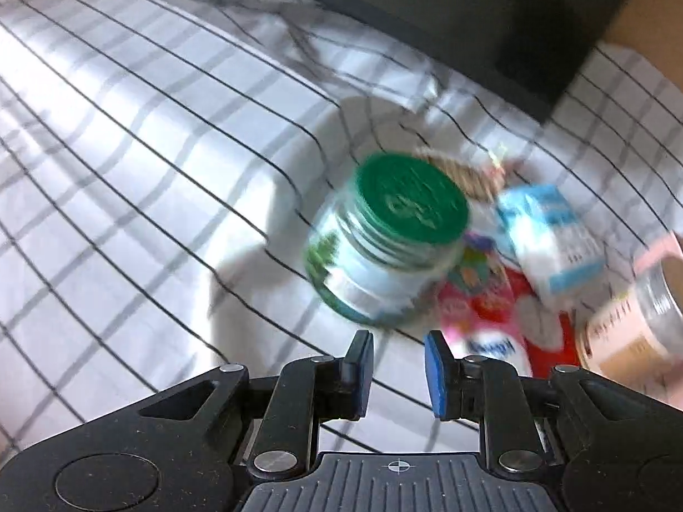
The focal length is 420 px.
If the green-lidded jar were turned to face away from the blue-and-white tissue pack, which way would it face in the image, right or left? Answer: left
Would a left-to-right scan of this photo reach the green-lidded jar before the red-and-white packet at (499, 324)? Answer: yes
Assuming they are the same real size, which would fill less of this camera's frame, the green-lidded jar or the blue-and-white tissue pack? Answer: the blue-and-white tissue pack
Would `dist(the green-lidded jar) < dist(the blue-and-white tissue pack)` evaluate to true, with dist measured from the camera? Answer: yes
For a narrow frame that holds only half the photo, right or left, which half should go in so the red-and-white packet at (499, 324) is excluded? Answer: left
